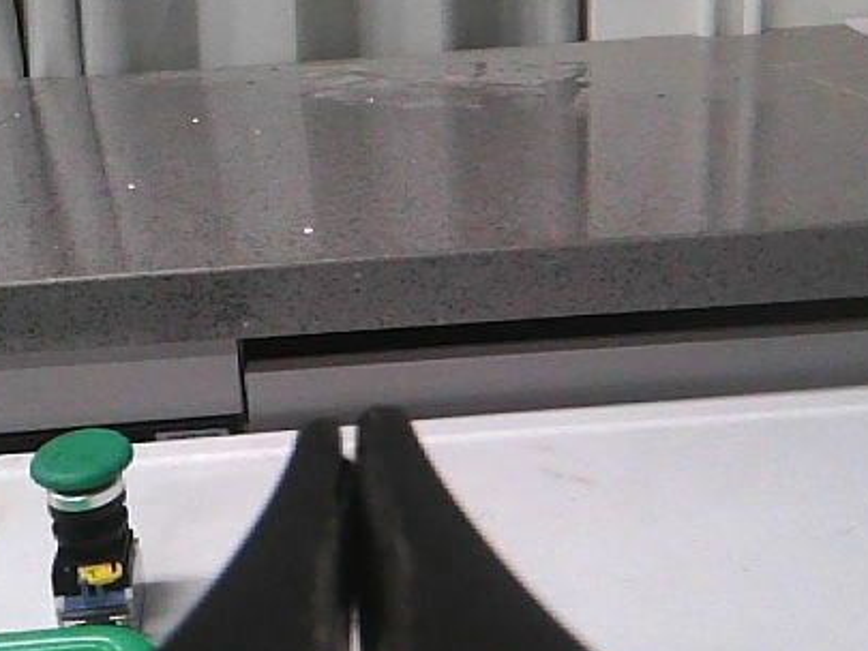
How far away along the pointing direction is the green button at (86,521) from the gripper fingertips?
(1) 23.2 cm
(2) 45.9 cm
1
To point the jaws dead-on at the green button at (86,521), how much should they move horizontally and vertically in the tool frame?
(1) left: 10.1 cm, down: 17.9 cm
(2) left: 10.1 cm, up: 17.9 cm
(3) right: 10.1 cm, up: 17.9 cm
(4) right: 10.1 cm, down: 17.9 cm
1
